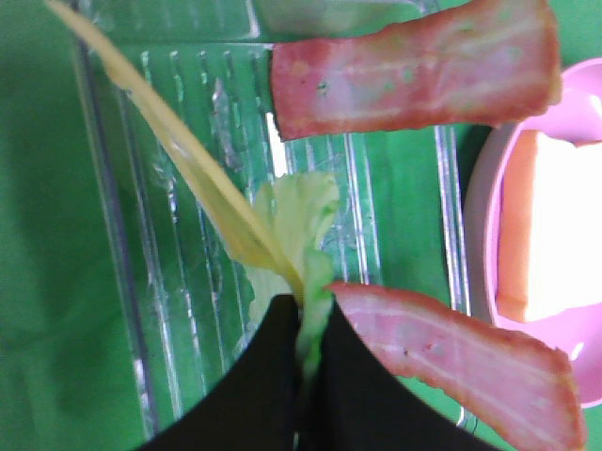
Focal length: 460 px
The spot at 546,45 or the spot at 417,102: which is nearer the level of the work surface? the spot at 417,102
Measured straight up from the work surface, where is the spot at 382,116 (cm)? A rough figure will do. about 2 centimetres
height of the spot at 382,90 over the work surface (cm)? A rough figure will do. about 2 centimetres
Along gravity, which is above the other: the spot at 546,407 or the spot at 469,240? the spot at 546,407
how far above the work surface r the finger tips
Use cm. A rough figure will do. about 8 centimetres
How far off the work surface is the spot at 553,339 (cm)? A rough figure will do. about 0 centimetres
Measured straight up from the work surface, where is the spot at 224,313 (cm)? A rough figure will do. about 0 centimetres
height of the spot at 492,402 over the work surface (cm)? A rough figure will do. about 6 centimetres
